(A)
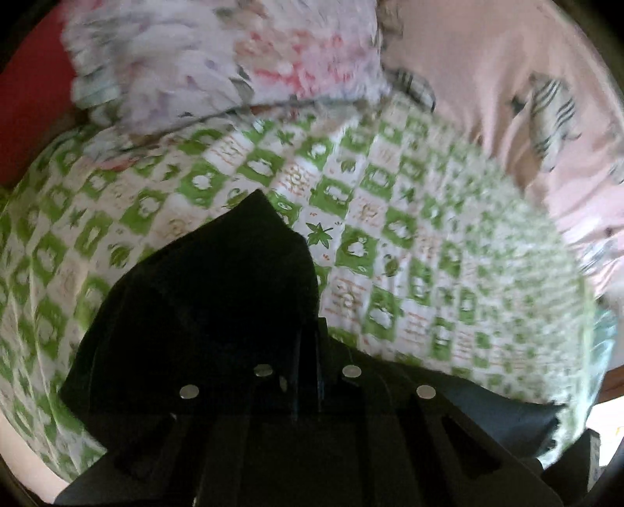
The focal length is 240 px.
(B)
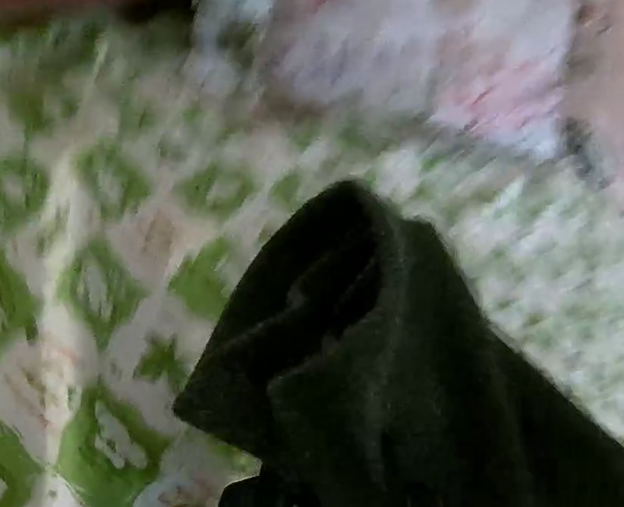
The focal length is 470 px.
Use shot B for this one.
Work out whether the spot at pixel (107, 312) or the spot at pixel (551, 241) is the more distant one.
spot at pixel (551, 241)
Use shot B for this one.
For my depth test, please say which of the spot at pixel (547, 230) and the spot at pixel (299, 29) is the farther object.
spot at pixel (547, 230)
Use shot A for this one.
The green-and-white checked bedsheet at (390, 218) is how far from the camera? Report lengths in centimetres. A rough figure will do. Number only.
24
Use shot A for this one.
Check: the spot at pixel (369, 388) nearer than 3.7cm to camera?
No
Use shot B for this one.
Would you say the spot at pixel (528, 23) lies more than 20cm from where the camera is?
Yes
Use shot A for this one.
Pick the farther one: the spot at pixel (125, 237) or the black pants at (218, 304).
spot at pixel (125, 237)
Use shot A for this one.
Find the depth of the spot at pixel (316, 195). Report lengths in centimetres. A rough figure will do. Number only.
23
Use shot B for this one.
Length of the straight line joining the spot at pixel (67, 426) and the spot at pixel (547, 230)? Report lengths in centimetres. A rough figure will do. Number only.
42
